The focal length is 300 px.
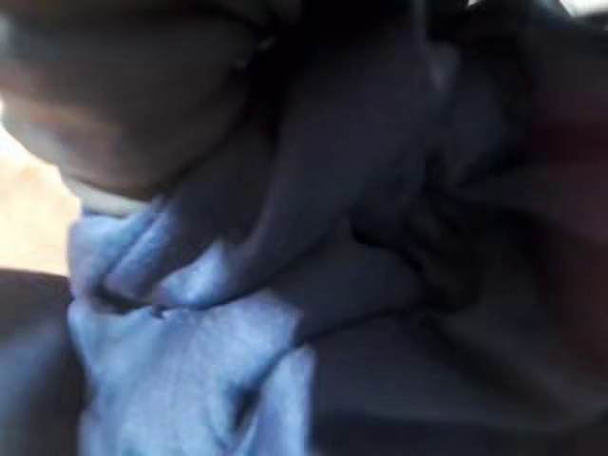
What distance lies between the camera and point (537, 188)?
70 millimetres

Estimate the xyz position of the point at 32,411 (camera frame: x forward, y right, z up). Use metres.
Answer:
(0.071, -0.062, -0.041)

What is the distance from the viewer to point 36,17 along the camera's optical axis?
0.040 m

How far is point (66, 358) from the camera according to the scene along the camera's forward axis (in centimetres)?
8.0

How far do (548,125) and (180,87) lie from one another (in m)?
0.084

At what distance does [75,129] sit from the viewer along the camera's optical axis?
0.055 meters

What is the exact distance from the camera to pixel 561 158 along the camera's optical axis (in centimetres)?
7.0

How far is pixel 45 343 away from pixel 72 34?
7.6 cm

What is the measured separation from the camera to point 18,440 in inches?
2.82

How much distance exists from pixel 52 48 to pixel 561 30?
0.373ft

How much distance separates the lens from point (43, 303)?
0.085 metres

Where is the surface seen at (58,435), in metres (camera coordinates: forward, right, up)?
(0.073, -0.057, -0.047)

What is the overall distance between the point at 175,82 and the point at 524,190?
80mm

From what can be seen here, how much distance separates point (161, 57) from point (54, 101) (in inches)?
0.76

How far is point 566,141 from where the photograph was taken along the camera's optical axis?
70mm

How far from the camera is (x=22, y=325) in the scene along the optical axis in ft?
0.266

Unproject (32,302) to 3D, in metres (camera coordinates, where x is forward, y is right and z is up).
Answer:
(0.085, -0.073, -0.017)
